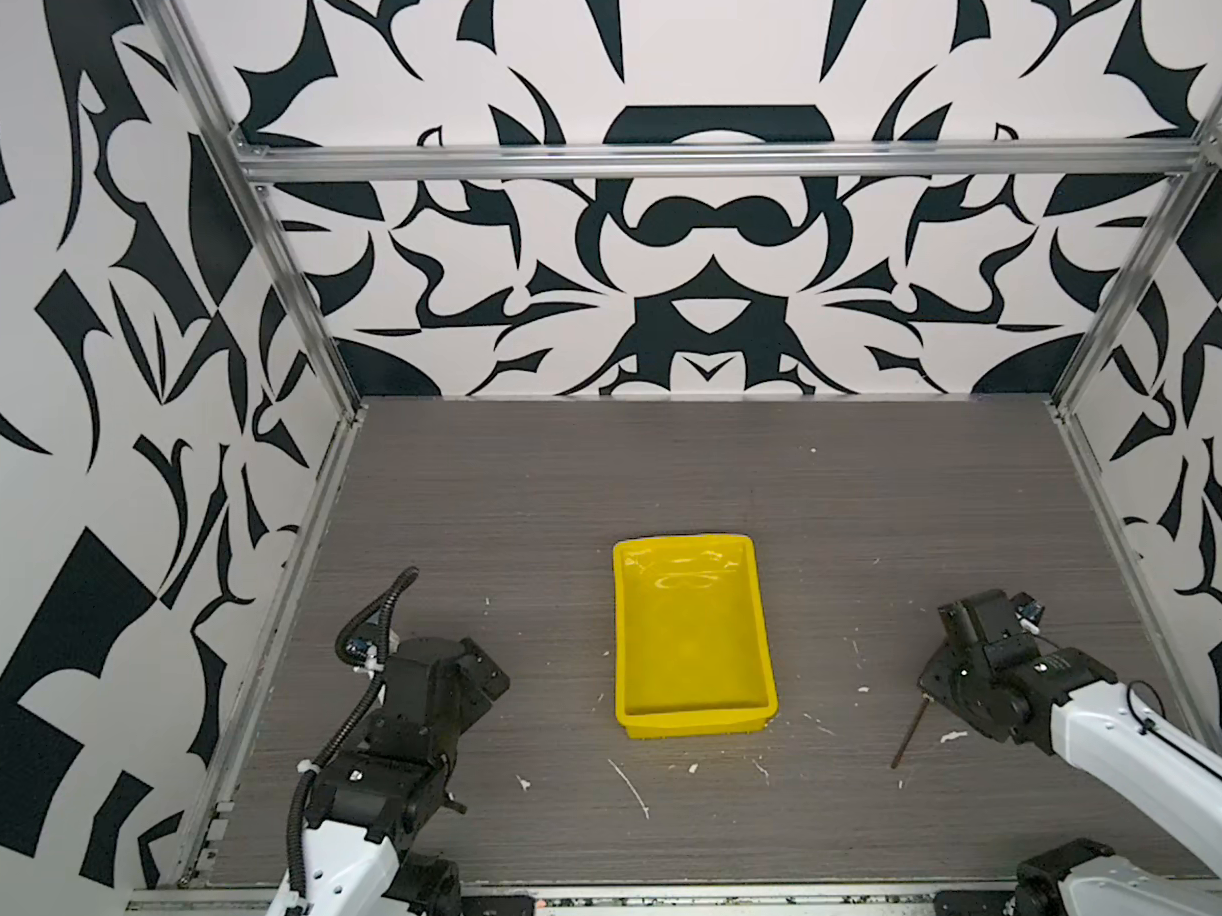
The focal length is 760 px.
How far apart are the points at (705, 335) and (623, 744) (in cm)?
62.8
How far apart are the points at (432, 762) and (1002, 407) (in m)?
1.023
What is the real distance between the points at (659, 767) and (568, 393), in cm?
65.2
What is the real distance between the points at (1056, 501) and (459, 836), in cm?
93.6
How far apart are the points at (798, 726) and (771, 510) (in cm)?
31.9
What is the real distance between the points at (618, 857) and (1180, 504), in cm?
84.0
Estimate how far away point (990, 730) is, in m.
0.780
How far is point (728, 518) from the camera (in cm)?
109.6
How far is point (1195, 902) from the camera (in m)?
0.551
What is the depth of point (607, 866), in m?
0.802
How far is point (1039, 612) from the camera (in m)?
0.787
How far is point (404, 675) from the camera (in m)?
0.616
